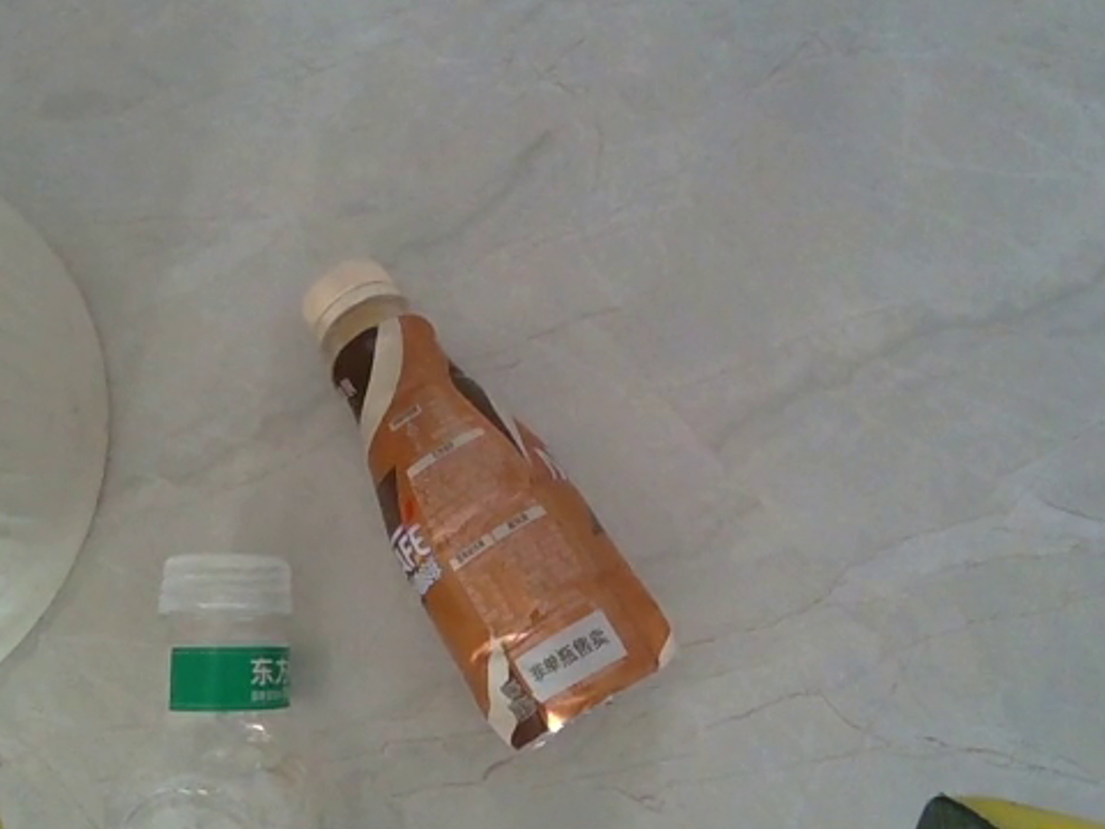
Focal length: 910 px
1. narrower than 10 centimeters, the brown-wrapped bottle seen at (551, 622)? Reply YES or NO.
YES
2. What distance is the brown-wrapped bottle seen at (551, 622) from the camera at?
24.2 centimeters
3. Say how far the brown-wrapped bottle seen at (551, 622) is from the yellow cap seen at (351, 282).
13.4 centimeters
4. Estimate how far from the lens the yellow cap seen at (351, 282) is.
30.0 centimeters
